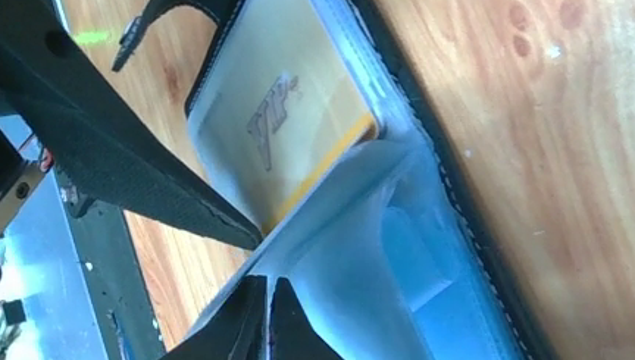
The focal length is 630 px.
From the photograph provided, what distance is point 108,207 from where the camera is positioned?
365mm

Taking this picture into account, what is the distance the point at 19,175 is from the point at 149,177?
0.054 meters

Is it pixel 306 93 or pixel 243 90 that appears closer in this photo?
pixel 306 93

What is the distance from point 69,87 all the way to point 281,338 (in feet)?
0.355

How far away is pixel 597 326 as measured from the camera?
0.116 metres

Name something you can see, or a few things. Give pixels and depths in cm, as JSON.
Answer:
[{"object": "fanned sleeves", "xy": [379, 254], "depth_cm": 13.7}]

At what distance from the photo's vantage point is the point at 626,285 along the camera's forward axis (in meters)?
0.110

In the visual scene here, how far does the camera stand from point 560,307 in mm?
122

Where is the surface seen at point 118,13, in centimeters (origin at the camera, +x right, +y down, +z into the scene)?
(-9.2, -7.7, 29.2)

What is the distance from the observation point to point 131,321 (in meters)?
0.371

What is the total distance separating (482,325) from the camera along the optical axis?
128 millimetres

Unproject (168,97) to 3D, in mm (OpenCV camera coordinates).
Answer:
(-62, -34, 262)

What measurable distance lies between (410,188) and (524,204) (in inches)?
0.96

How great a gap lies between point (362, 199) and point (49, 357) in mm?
640

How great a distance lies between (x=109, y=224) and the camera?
37.1 centimetres

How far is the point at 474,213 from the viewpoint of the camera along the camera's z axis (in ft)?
0.435

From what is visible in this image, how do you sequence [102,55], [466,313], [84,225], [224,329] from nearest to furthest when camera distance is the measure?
[224,329], [466,313], [102,55], [84,225]

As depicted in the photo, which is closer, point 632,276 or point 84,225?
point 632,276
